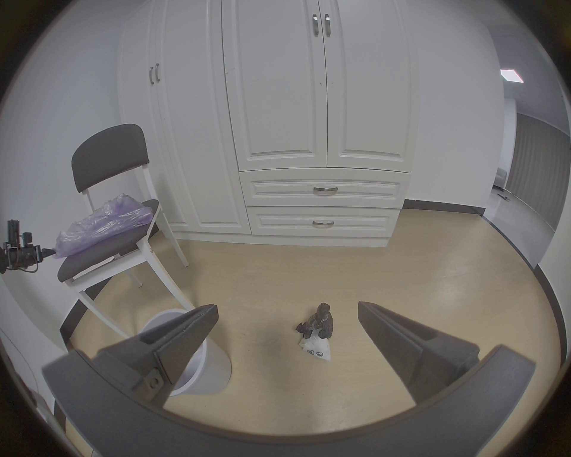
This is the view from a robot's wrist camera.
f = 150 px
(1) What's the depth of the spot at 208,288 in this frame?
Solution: Around 0.671 meters.
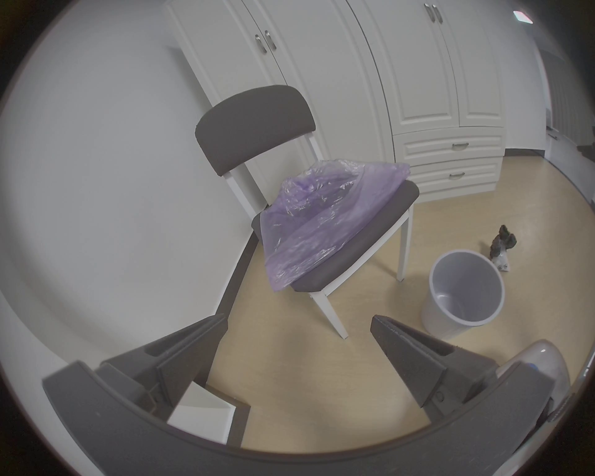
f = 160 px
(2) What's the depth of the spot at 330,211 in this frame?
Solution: Around 0.271 meters.
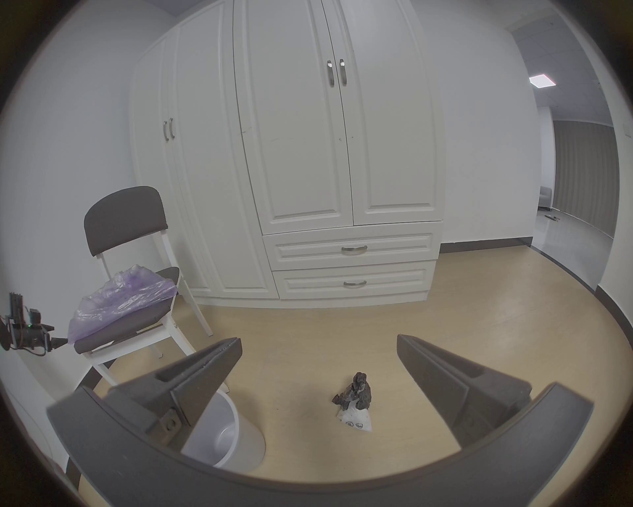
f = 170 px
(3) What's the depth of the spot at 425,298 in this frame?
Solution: Around 0.815 meters.
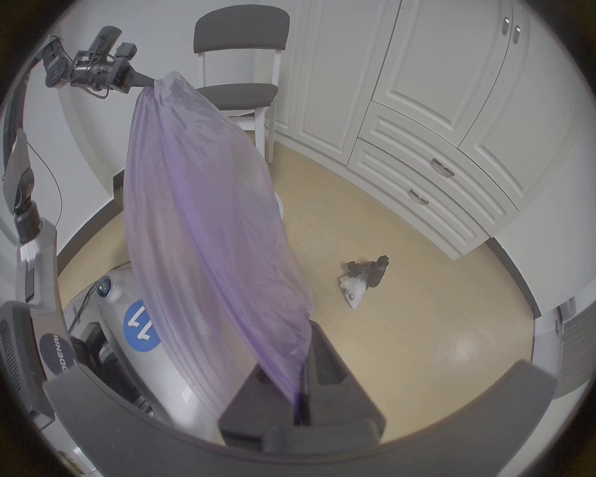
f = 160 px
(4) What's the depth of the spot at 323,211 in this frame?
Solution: Around 0.728 meters.
